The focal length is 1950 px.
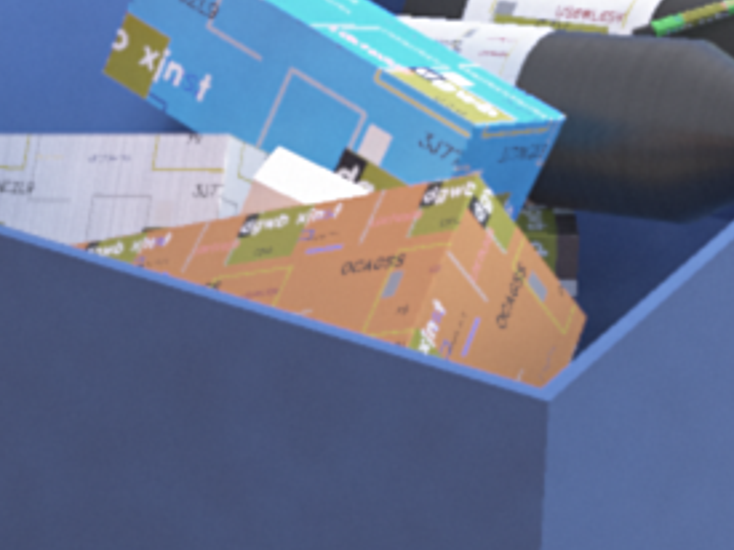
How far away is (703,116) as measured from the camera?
88.3 centimetres

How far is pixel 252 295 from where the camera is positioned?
655mm

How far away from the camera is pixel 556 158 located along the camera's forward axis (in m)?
0.919

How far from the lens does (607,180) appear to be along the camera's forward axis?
90.9 centimetres

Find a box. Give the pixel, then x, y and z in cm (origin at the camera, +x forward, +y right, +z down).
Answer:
(318, 73), at (79.1, -1.9, -8.1)

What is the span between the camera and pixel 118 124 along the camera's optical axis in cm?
98.6

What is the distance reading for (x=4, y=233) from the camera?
62.0 cm

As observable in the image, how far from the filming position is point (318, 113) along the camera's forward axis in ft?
2.603
